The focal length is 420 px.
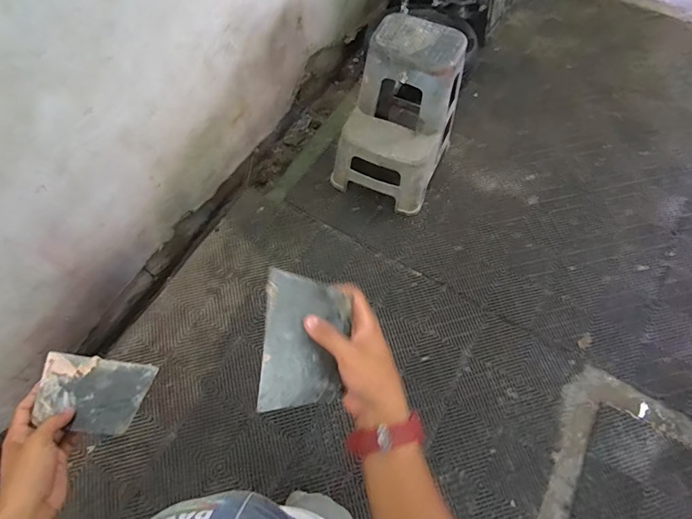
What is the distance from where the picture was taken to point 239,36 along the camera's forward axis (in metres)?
1.55

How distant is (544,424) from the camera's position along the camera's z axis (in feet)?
4.94

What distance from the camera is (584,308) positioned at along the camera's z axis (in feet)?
5.58

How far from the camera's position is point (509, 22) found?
241.2 centimetres

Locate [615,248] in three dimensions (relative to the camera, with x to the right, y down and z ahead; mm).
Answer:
(1173, -46, 1807)

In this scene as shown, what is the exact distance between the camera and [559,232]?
184.5cm

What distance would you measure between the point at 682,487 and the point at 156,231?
2.12m

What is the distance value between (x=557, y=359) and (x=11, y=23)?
1.94 m

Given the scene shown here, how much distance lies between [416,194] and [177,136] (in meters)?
0.98

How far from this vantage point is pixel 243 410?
153.4cm

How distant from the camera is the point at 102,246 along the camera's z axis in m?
1.47

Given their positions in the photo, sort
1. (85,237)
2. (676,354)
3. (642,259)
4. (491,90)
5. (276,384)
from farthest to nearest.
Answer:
1. (491,90)
2. (642,259)
3. (676,354)
4. (85,237)
5. (276,384)

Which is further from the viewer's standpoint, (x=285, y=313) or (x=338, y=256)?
(x=338, y=256)

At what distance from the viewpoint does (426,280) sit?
5.783ft

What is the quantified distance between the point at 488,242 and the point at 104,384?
1600 mm

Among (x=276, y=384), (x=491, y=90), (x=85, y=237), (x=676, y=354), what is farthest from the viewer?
(x=491, y=90)

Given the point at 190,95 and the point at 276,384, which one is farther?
the point at 190,95

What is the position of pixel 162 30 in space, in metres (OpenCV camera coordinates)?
(-0.555, -0.692, 1.253)

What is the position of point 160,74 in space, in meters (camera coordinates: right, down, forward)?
(-0.587, -0.585, 1.310)

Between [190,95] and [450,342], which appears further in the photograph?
[450,342]

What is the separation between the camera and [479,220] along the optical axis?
188.5cm

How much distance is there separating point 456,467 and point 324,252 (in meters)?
0.97

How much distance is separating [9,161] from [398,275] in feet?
4.37
